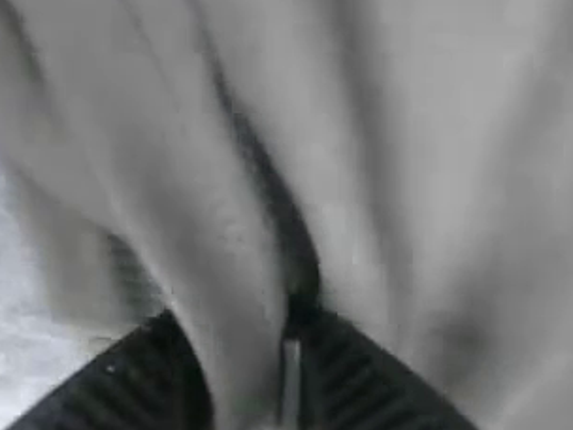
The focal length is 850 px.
> Depth estimate for the spot at pixel (x=357, y=40), please.
10.7 cm
> Give me the depth of the spot at pixel (x=283, y=410).
12.8 cm
> How far does the spot at pixel (x=44, y=370) lie from the point of view of this shot?
14.4 cm
